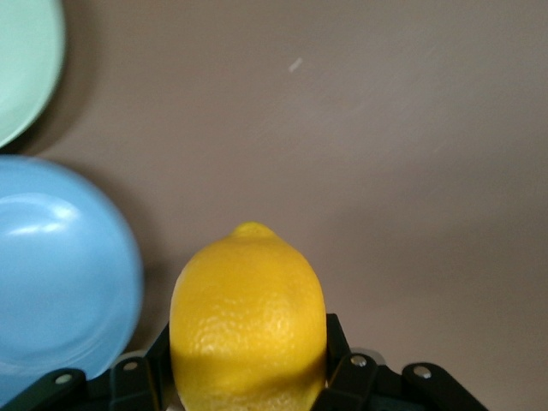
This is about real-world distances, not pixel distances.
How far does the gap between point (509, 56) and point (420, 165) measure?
11.8cm

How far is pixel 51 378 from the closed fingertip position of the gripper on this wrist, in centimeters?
8.5

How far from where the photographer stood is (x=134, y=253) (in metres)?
0.268

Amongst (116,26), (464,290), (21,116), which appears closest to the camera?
(21,116)

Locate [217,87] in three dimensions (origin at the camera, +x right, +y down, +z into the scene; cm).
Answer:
(-4.8, -9.8, 27.1)

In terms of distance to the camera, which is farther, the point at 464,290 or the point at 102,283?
the point at 464,290

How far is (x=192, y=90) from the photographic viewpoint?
0.887 ft

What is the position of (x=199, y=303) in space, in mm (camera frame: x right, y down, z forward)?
(-27, 34, 118)

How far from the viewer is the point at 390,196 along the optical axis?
28.3cm

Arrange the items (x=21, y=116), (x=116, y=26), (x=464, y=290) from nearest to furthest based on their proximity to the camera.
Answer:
1. (x=21, y=116)
2. (x=116, y=26)
3. (x=464, y=290)

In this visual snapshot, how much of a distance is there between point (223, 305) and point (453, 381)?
76mm

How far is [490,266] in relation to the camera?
29.0cm

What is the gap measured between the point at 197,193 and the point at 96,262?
98 millimetres

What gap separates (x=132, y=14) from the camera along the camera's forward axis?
0.866 feet

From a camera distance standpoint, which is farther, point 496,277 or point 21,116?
point 496,277

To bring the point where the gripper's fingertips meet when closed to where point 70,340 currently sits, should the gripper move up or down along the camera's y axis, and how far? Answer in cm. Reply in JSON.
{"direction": "down", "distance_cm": 5.2}

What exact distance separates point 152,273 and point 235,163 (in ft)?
0.383

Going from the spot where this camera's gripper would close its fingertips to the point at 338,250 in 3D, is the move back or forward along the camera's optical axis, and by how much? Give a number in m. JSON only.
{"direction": "forward", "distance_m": 0.121}

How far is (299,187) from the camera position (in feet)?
0.916

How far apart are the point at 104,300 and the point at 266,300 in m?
0.213

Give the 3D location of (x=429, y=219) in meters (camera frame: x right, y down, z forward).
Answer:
(0.132, 0.011, 0.285)

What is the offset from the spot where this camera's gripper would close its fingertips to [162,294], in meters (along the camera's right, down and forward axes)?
(-0.086, 0.015, 0.117)

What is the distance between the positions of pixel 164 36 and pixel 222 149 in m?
0.102

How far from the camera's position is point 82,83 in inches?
10.45

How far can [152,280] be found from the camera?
0.279 metres

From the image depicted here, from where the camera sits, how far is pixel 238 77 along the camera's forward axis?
271 mm

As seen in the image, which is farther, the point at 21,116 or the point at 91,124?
the point at 91,124
